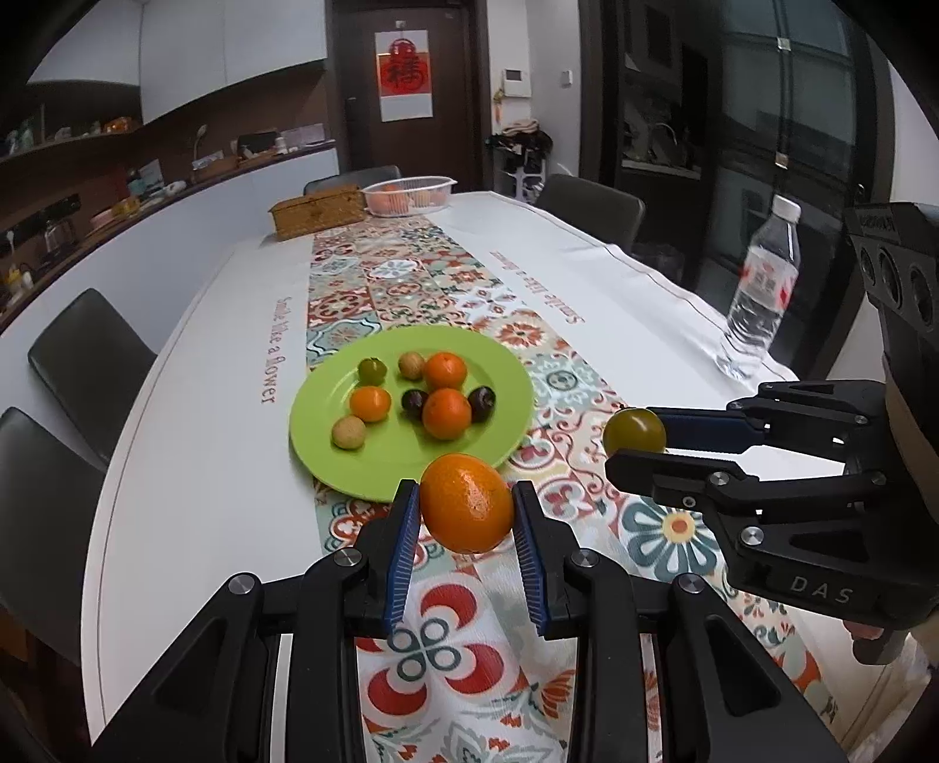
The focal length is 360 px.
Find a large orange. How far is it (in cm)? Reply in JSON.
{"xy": [468, 509], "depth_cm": 10.6}
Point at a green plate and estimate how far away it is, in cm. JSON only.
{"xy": [396, 451], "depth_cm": 28.7}
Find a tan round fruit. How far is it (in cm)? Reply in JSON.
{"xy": [350, 427], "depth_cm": 27.9}
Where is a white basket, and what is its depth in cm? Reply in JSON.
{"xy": [402, 197], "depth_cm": 84.9}
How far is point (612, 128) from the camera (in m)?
1.418
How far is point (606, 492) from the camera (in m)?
0.254
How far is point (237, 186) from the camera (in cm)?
131.1
